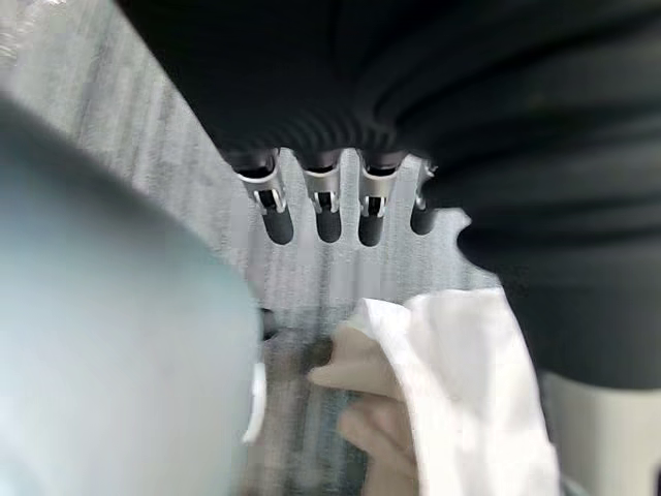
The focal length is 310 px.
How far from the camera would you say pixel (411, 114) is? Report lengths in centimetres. 6.5 cm.
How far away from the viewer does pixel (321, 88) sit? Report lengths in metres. 0.068 m.
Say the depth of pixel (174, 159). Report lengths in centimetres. 59.9 cm.
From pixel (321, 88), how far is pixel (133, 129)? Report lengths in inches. 26.6 in.
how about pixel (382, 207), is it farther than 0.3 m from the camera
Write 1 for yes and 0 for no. 0
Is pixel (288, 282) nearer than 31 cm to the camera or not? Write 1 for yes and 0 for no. 0
